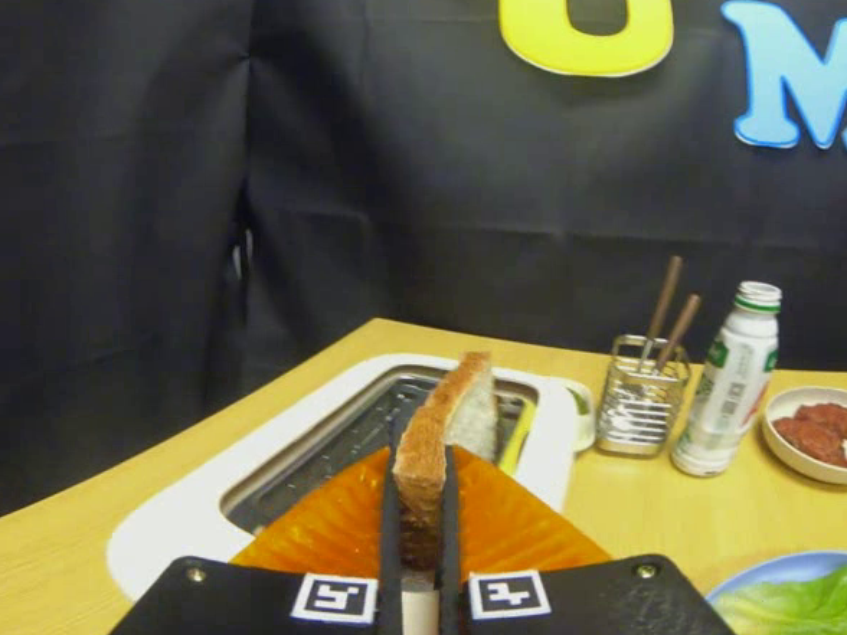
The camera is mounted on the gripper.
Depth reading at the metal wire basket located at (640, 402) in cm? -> roughly 38.7 cm
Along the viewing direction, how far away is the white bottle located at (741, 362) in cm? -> roughly 30.7 cm
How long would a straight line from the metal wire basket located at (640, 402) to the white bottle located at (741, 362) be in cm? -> roughly 11.1 cm
